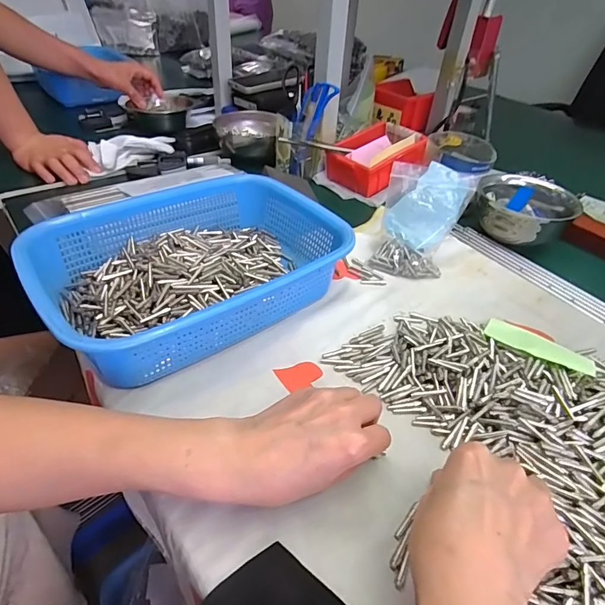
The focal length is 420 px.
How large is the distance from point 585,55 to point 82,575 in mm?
2411

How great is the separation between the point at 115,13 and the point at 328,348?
1.604m

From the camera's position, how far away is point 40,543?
615 mm

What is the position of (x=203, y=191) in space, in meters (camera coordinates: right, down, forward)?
(-0.118, -0.132, 0.501)

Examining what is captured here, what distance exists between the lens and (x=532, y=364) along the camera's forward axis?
37.1 centimetres

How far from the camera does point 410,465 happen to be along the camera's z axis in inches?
12.48

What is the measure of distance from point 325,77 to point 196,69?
771 millimetres

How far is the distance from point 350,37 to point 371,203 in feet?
1.770

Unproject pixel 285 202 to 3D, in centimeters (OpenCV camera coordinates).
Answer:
(-2.0, -12.0, 50.6)

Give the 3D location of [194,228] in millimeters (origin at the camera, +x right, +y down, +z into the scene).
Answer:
(-129, -89, 504)

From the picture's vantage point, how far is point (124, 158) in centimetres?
67.9

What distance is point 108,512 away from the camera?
0.887 metres

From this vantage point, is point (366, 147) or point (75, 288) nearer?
point (75, 288)

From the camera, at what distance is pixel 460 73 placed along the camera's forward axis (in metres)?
0.766

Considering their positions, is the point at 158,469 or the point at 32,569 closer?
the point at 158,469

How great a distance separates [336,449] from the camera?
25.3 cm

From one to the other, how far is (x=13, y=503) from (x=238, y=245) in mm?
324

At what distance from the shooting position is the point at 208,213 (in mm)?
512

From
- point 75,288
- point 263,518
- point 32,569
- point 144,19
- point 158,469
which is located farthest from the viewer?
point 144,19

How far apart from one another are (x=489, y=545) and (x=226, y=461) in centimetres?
14.4

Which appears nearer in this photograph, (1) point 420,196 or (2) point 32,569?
(1) point 420,196

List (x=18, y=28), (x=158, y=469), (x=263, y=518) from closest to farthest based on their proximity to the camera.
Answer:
(x=158, y=469) → (x=263, y=518) → (x=18, y=28)

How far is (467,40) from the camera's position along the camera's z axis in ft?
2.446
